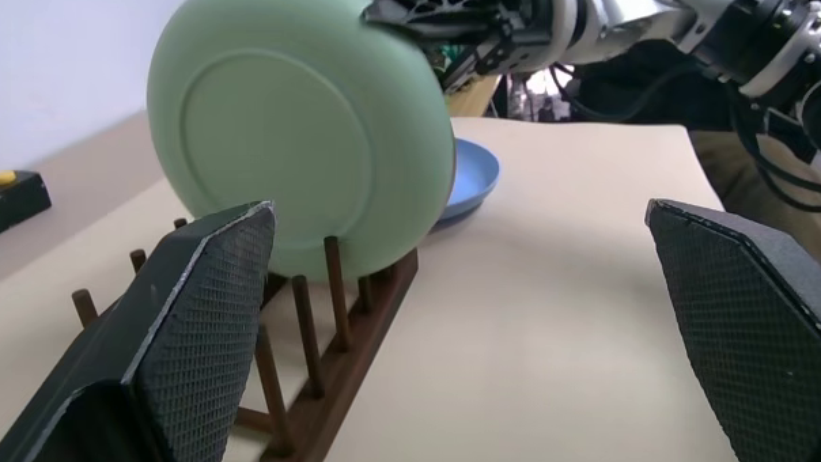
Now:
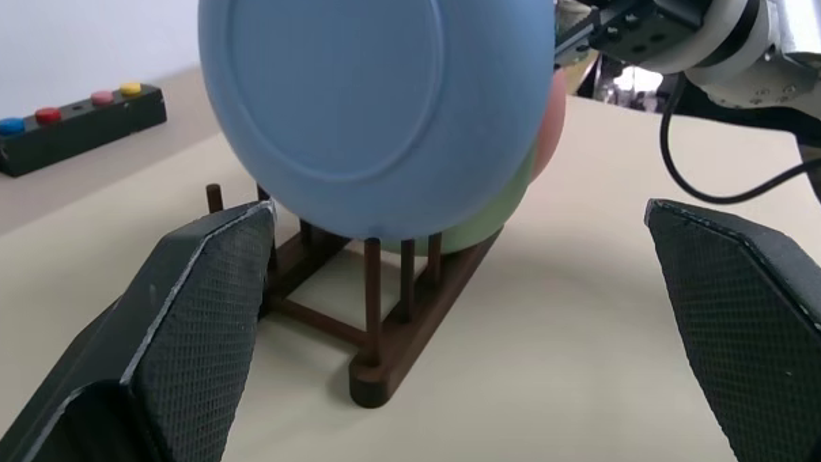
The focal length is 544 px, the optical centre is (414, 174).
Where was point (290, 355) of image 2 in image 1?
hidden
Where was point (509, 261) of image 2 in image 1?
[426, 304]
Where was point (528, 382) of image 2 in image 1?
[453, 438]
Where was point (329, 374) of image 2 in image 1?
out of view
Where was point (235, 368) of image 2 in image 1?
on the gripper
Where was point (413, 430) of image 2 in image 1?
out of view
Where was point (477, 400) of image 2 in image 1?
out of view
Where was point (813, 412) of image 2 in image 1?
on the gripper
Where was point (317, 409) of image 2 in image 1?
out of view
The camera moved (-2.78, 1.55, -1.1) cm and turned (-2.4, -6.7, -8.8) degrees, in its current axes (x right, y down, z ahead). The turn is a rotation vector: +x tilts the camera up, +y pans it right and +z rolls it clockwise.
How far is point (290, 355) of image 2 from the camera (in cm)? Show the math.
Same point in image 1: hidden, so can't triangulate
Estimated depth ≈ 29.4 cm
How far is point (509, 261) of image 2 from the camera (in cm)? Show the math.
Same point in image 1: (426, 304)
Lens distortion: small
With the camera's turn undone = (426, 304) rotated by (2.4, 6.7, 8.8) degrees = (471, 286)
Disparity in x = 471 - 509 = -38 px
Pixels from centre = 471 - 414 = 57 px
Depth = (focal length · move right - pixels from centre · move ahead) / disparity = (544 · (-2.78) - 57 · (-1.1)) / (-38) = (-1512.32 - (-62.7)) / (-38) = -1449.62 / (-38) = 38.1 cm
